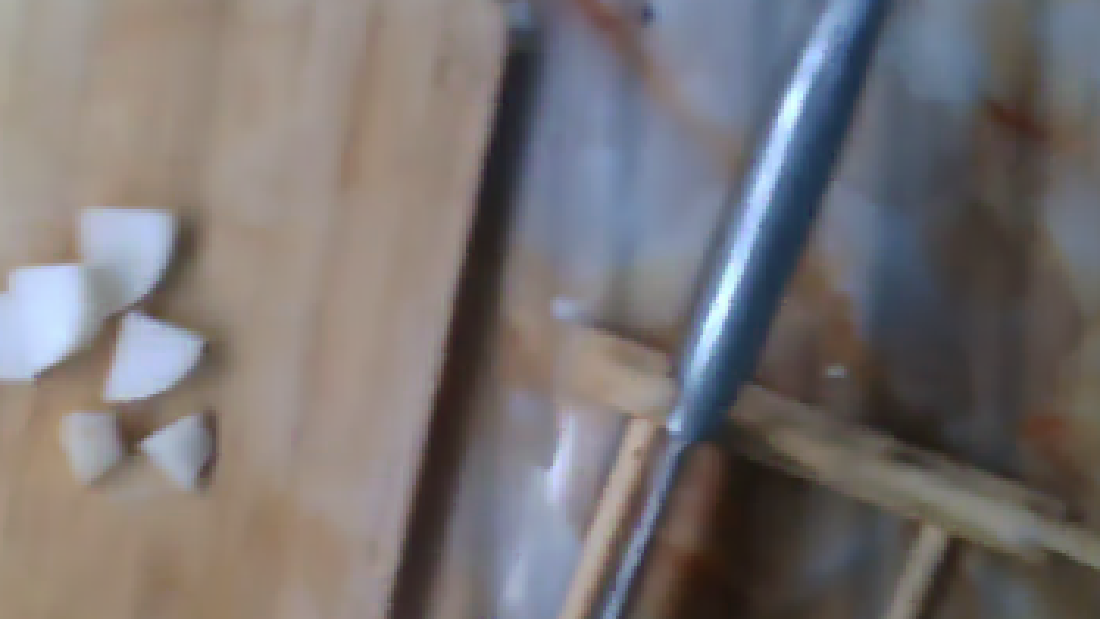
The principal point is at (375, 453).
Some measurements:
Give the 3D coordinates of the white radish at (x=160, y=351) relative to the camera origin, in centimetres, with the axis convention x right, y down, z forward.
-6.2, -2.9, 40.9

